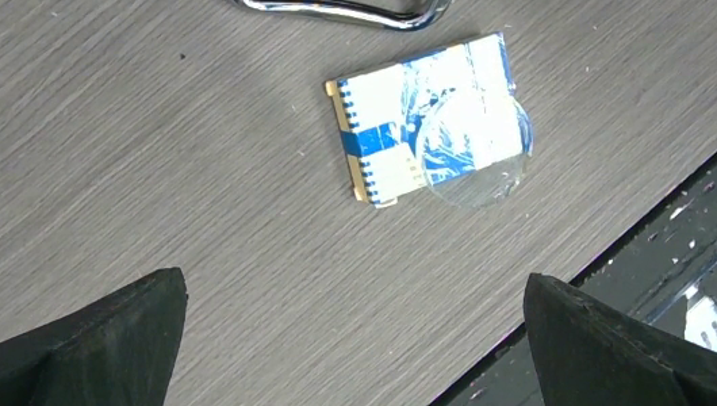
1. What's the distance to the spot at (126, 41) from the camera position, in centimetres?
Approximately 27.0 centimetres.
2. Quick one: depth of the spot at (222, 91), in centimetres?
Approximately 28.7 centimetres.
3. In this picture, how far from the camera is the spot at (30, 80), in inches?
Approximately 10.3 inches.
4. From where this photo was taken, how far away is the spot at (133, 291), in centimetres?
Approximately 12.2 centimetres.
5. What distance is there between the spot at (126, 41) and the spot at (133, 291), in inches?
Approximately 7.2 inches.
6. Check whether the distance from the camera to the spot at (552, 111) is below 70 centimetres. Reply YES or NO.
YES.
